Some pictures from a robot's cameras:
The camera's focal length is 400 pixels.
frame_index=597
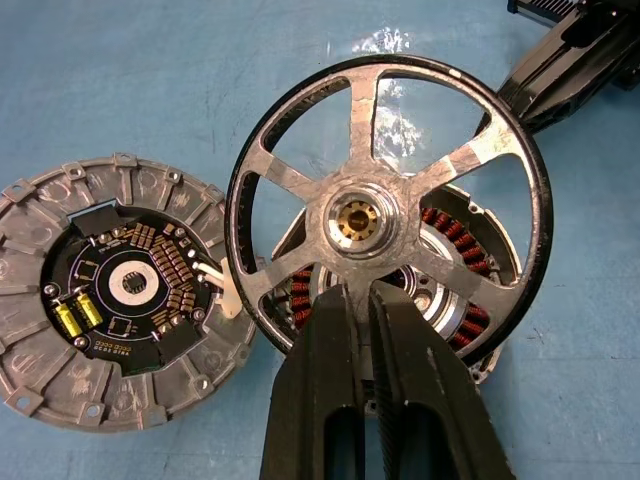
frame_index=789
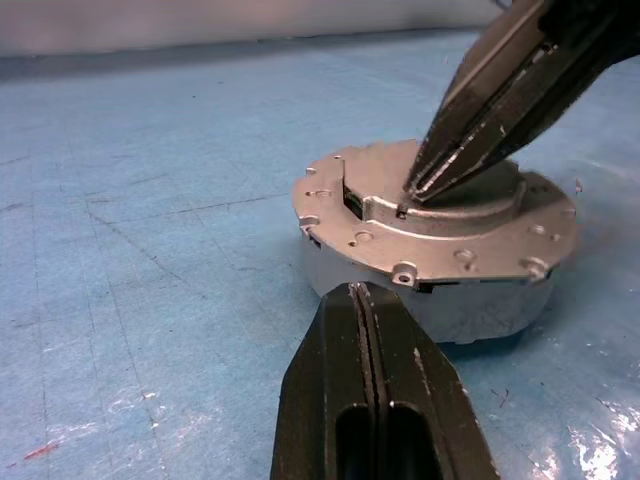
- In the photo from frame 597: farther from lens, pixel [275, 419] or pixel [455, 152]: pixel [455, 152]
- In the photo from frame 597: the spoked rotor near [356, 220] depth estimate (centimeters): 9.4
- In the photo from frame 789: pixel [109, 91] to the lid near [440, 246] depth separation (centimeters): 23.7
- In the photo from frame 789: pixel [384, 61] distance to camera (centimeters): 43.9
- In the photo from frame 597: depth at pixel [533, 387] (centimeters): 15.5
